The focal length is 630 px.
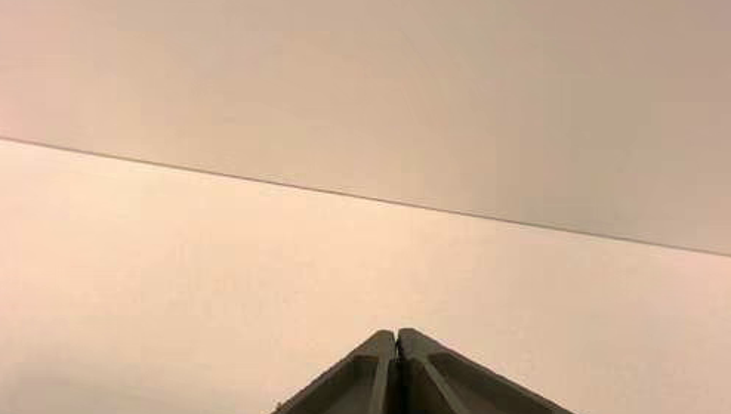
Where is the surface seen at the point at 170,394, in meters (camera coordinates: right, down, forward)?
(-0.162, 0.156, 0.515)

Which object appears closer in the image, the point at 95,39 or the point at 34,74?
the point at 95,39

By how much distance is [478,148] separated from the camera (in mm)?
614

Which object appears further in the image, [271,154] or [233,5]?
[271,154]

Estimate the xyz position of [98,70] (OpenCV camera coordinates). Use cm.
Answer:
(-29.0, -14.8, 68.9)

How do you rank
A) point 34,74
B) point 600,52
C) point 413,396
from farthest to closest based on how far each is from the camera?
point 34,74 → point 600,52 → point 413,396

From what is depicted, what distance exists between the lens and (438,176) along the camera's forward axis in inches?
25.50

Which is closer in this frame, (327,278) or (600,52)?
(600,52)

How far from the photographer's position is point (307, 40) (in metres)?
0.593

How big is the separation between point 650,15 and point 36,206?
25.42 inches

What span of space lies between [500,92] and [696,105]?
6.33 inches

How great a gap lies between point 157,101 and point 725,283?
1.980 ft

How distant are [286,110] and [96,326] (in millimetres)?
278

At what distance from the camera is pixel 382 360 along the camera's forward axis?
4.59 inches

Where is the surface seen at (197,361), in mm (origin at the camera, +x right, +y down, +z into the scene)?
(-146, 135, 540)

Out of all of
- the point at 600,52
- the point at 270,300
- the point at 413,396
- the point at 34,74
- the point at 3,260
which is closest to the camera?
the point at 413,396

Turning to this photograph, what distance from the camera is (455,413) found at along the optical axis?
9.0cm

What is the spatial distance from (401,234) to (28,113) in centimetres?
48.1

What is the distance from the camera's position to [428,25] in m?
0.550

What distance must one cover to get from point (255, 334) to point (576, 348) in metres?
0.281

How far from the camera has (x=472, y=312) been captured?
1.864 feet

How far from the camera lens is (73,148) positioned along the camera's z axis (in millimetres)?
781

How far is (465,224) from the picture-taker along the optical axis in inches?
25.91
